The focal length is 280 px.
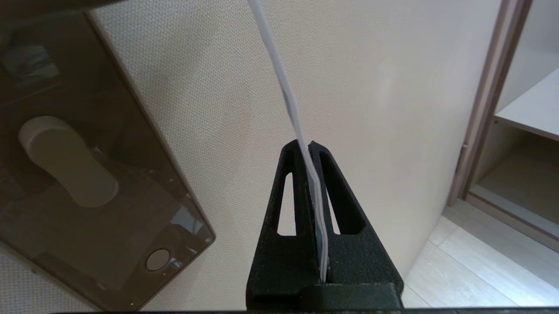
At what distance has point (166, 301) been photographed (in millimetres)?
210

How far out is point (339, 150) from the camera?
32.5 cm

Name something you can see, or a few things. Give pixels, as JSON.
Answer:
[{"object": "lock plate", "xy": [87, 175]}, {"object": "sign", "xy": [284, 87]}]
